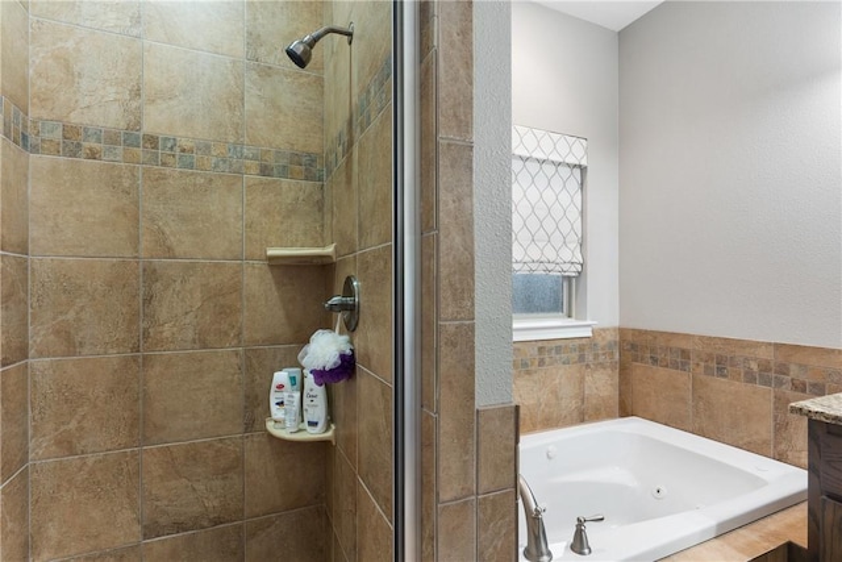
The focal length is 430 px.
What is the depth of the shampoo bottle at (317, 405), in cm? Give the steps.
Edge pixels: (307, 369), (311, 434)
True span: about 18.0 cm
Span in the image = sqrt((311 - 307)^2 + (434 - 369)^2) = 65 px
Distance = focal length * true span / span in the image = 430 * 18.0 / 65 = 119.1 cm
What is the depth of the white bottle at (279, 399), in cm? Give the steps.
Edge pixels: (284, 370), (274, 421)
True span: about 15.0 cm
Span in the image = sqrt((284 - 274)^2 + (421 - 370)^2) = 52 px
Distance = focal length * true span / span in the image = 430 * 15.0 / 52 = 124.0 cm
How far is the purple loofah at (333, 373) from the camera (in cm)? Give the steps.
Edge pixels: (313, 379), (355, 362)
True span: about 10.9 cm
Span in the image = sqrt((355 - 313)^2 + (379 - 362)^2) = 45 px
Distance = focal length * true span / span in the image = 430 * 10.9 / 45 = 104.2 cm
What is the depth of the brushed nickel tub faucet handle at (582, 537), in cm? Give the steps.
Edge pixels: (596, 515), (580, 555)
True span: about 12.2 cm
Span in the image = sqrt((596 - 580)^2 + (555 - 515)^2) = 43 px
Distance = focal length * true span / span in the image = 430 * 12.2 / 43 = 122.0 cm
